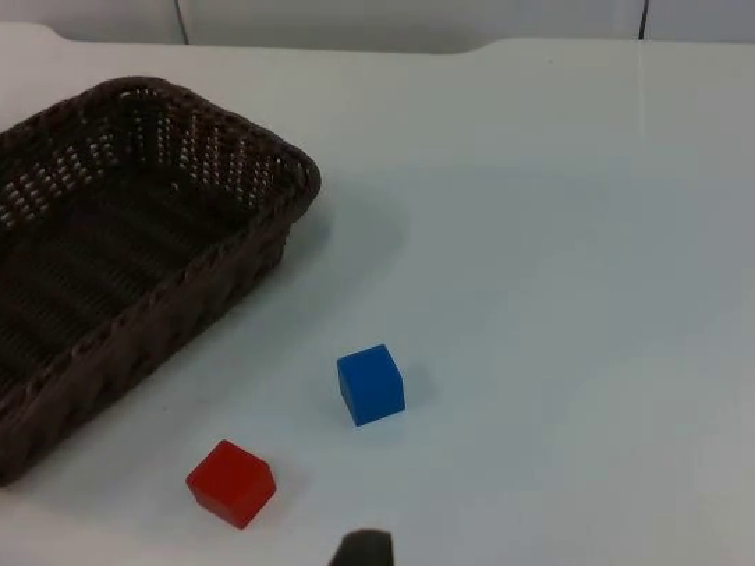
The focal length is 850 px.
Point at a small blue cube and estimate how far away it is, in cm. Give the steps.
Position in the image: (369, 377)
Edges: (360, 351), (382, 417)
Apparent span = √((382 - 360)² + (417 - 351)²) = 70 px
Physical span ≈ 3.9 cm
Distance from the camera = focal length × physical span / apparent span = 850 × 3.9 / 70 = 47.4 cm
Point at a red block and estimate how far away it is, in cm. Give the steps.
Position in the image: (230, 484)
Edges: (205, 459), (261, 508)
Apparent span = √((261 - 205)² + (508 - 459)²) = 74 px
Physical span ≈ 3.8 cm
Distance from the camera = focal length × physical span / apparent span = 850 × 3.8 / 74 = 43.6 cm
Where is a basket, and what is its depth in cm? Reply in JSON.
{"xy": [141, 205], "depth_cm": 57.9}
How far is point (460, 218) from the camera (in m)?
0.58
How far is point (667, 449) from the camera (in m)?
0.46
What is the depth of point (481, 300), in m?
0.53
